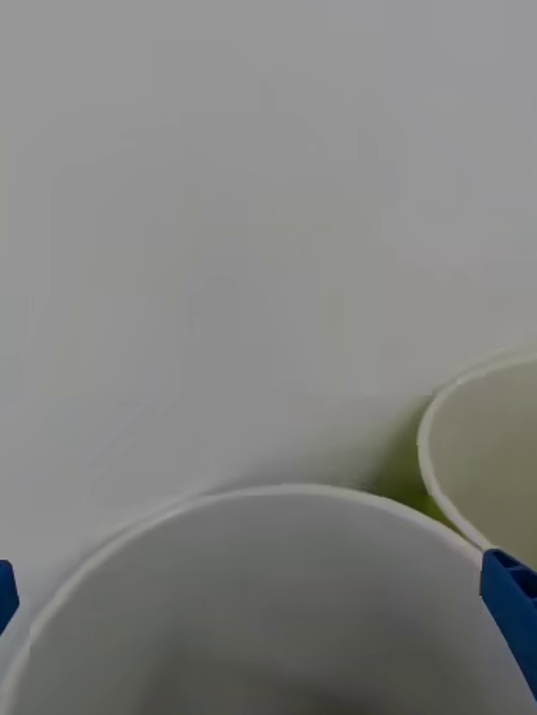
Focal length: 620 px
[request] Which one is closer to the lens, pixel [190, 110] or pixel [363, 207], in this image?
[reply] pixel [190, 110]
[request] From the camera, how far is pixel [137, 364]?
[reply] 10.4in
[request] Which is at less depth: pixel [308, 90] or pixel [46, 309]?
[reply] pixel [46, 309]
